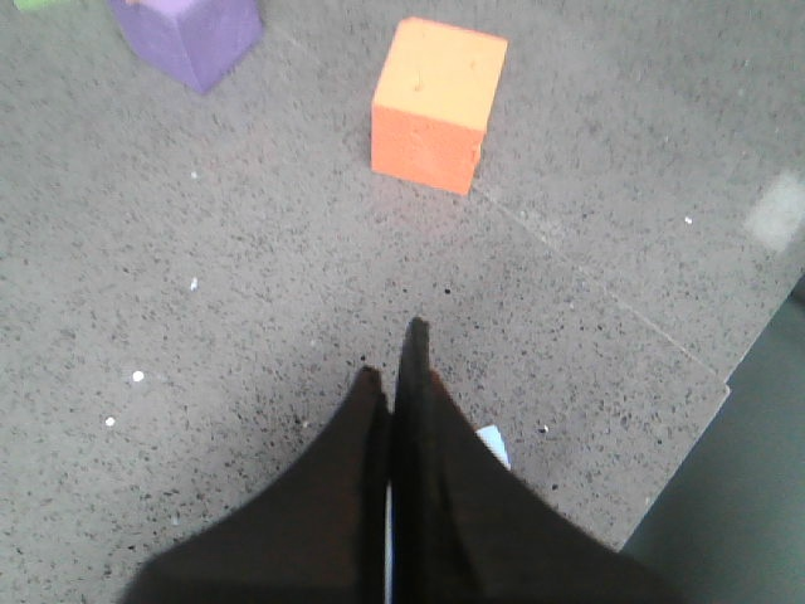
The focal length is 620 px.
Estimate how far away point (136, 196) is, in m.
0.354
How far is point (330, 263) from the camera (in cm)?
34.1
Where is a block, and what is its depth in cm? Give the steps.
Location: (434, 93)
Edges: (413, 181), (451, 27)
Span in the image = sqrt((451 - 413)^2 + (181 - 27)^2) = 159 px
Real span ≈ 8.5 cm
Depth = focal length * real span / span in the image = 620 * 8.5 / 159 = 33.1 cm
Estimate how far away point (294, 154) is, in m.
0.370
